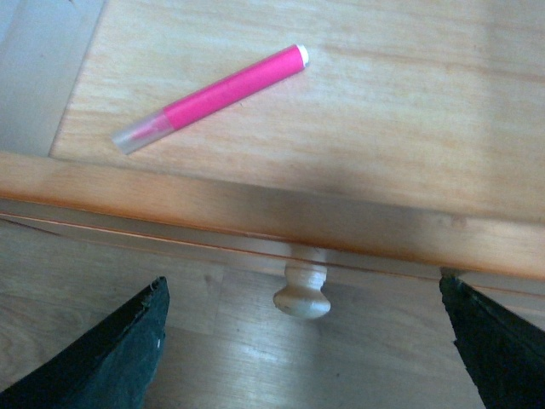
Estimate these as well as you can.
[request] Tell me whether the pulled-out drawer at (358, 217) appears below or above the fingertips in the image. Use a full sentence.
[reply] In the image, the pulled-out drawer at (358, 217) is above the fingertips.
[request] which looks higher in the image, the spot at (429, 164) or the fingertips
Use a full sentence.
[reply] The spot at (429, 164) is higher in the image.
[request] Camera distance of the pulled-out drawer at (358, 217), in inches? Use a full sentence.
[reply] From the look of it, the pulled-out drawer at (358, 217) is 3.4 inches from the camera.
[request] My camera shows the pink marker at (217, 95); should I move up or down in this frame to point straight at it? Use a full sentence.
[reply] In the gripper's camera frame, the direction toward the pink marker at (217, 95) is up.
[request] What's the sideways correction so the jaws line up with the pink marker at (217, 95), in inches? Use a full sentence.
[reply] Relative to the jaws, the side-to-side position of the pink marker at (217, 95) is 1.6 inches to the left.
